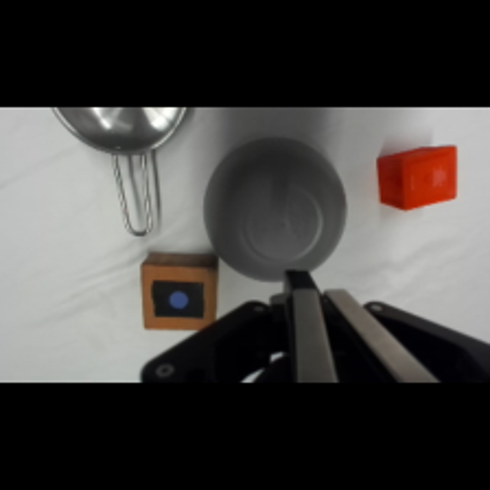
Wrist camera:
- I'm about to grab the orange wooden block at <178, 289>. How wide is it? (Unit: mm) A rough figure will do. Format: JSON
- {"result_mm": 88}
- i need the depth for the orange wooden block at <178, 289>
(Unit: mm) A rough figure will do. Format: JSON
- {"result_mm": 325}
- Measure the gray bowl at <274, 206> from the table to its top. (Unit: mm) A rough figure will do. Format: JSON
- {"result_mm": 65}
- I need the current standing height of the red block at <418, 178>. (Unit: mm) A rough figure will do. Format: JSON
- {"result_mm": 53}
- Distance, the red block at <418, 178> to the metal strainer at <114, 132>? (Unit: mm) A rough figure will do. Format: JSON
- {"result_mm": 334}
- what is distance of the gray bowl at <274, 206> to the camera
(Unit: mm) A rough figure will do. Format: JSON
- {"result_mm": 276}
